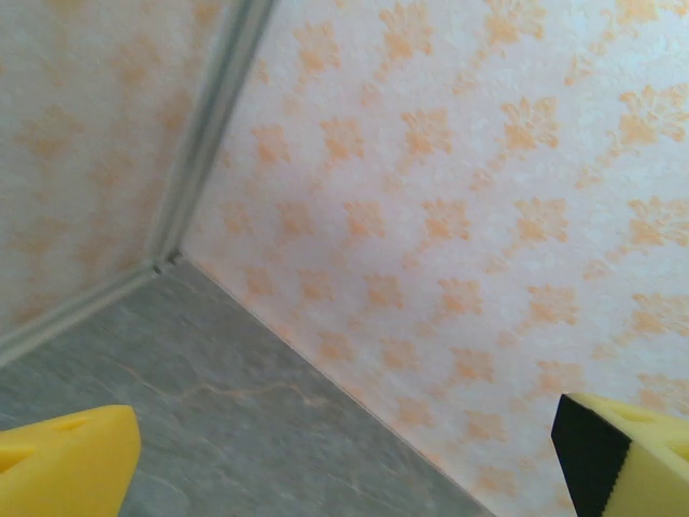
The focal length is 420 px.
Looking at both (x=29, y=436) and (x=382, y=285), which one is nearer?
(x=29, y=436)

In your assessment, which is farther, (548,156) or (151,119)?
(151,119)

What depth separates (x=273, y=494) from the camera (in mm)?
455

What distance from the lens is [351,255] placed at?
52.1 centimetres

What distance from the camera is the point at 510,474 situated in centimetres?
55.5

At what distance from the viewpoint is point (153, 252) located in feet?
2.007

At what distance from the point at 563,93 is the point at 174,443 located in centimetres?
50.2

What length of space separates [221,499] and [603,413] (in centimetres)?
44.2

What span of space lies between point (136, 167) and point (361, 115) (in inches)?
10.12

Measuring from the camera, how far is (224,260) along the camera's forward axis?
2.009ft

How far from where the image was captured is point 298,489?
473 mm

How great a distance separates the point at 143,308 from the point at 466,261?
39.5 cm

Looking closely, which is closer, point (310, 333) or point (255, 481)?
point (255, 481)

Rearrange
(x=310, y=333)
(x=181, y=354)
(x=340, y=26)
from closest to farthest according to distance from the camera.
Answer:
(x=340, y=26) < (x=181, y=354) < (x=310, y=333)

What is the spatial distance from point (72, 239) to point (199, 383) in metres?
0.216

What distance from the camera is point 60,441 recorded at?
72 millimetres

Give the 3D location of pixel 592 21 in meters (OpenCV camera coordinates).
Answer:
(0.200, -0.188, 0.331)

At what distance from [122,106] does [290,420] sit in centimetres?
39.4

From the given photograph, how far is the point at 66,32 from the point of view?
0.988 ft

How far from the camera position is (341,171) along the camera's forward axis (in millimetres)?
479

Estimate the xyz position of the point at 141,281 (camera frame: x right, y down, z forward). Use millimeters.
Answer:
(-261, 29, 556)

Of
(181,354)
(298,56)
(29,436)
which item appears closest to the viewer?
(29,436)

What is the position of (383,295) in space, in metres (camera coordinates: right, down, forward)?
(0.055, 0.045, 0.524)
